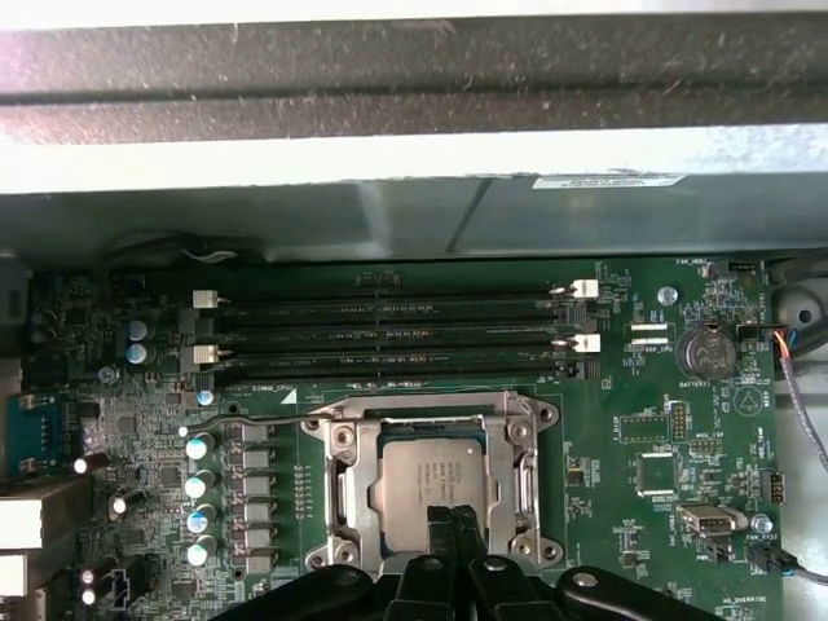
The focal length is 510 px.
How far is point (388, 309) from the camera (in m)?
0.207
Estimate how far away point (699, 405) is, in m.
0.211
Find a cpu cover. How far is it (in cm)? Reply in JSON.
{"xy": [523, 479], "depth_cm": 20.1}
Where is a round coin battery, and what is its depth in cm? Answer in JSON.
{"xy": [708, 351], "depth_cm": 20.5}
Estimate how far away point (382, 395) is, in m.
0.207
